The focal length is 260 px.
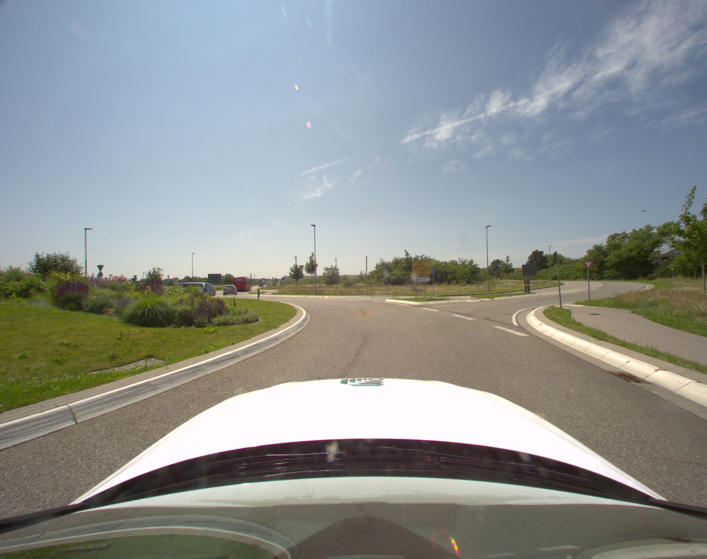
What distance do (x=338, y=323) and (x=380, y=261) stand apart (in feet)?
210

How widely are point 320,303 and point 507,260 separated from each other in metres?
41.9

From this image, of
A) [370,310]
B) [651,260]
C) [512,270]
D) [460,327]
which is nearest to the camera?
[460,327]

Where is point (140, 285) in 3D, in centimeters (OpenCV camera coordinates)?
(-982, 35, 1190)

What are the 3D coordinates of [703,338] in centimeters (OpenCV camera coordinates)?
(896, 154, 686)

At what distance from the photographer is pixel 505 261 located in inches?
1882

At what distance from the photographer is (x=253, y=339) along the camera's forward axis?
20.4 ft

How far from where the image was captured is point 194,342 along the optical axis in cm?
628

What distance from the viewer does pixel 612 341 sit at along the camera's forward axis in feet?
19.4

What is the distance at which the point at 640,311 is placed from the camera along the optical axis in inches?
481

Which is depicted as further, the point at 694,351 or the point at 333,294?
the point at 333,294

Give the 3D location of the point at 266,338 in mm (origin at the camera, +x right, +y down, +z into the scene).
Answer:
(-2189, 1415, 6290)

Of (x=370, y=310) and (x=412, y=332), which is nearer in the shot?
(x=412, y=332)

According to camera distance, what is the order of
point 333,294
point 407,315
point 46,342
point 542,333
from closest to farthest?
1. point 46,342
2. point 542,333
3. point 407,315
4. point 333,294

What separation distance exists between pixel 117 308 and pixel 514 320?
527 inches

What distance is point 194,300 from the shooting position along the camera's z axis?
834cm

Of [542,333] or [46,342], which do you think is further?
[542,333]

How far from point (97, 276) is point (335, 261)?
31.4m

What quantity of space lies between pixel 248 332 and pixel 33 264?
526 inches

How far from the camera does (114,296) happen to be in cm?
924

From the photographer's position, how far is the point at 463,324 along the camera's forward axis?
9165 mm

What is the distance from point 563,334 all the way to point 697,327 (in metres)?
5.49

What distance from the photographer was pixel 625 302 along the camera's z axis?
14993mm
